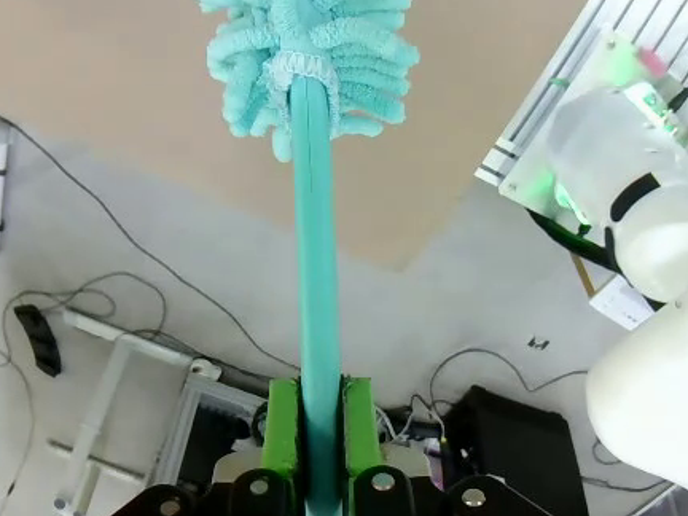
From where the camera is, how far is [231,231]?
166.3 centimetres

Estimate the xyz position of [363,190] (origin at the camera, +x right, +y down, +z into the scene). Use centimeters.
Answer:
(1.9, -6.4, 54.8)

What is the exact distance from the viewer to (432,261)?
1665 mm

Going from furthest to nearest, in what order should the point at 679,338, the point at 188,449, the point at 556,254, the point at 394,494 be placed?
the point at 188,449
the point at 556,254
the point at 679,338
the point at 394,494

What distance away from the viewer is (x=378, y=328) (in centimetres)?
184.2

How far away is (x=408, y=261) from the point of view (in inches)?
23.58

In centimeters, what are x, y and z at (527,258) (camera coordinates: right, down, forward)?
(54.1, 0.3, 164.6)

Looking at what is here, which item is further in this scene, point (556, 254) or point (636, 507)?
point (636, 507)

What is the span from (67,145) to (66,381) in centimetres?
111.3

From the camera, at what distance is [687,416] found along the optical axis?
0.350 metres

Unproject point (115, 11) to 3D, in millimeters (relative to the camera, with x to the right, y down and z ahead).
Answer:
(-195, -213, 441)

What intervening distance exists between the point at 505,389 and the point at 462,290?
51.3cm

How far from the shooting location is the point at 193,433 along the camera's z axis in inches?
71.19

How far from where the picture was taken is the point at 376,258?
0.598 metres

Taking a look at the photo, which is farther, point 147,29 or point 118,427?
point 118,427

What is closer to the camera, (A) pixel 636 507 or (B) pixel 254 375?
(B) pixel 254 375

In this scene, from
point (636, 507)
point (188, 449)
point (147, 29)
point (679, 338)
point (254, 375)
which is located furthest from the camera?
point (636, 507)

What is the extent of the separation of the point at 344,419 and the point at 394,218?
440 mm

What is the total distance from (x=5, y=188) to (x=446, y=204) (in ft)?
5.161

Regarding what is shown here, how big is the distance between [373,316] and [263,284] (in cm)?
35.6

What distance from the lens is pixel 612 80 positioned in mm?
594

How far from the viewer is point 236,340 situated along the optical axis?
1925 millimetres

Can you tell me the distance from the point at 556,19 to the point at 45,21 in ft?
1.472
